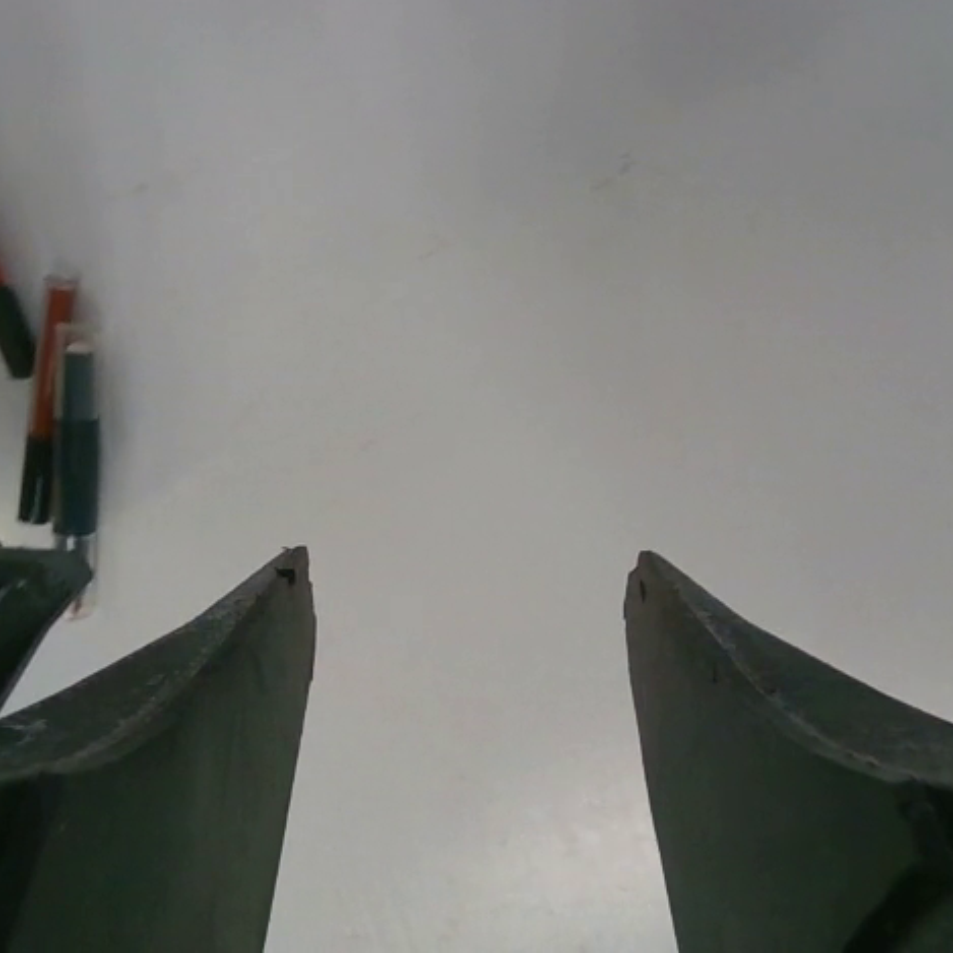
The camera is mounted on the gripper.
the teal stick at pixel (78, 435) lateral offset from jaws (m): left: 0.157
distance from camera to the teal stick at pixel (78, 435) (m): 0.345
